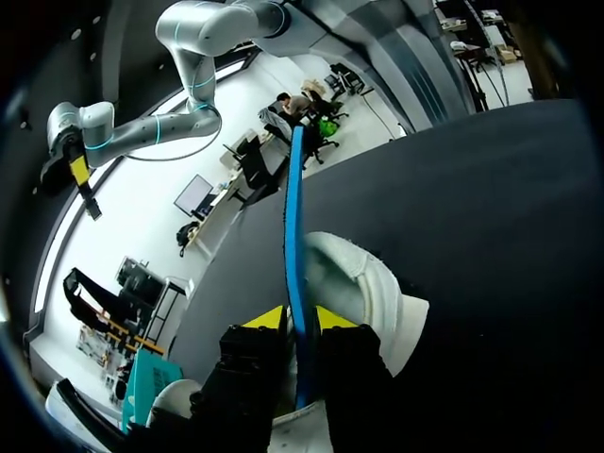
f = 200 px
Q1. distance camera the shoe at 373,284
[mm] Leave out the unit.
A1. 107

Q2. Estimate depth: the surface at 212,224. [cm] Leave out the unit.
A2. 240.1

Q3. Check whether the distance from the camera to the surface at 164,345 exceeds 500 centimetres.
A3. No

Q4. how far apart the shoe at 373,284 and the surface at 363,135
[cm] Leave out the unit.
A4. 266.6

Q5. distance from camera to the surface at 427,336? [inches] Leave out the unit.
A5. 5.0

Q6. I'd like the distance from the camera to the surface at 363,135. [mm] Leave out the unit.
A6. 2305

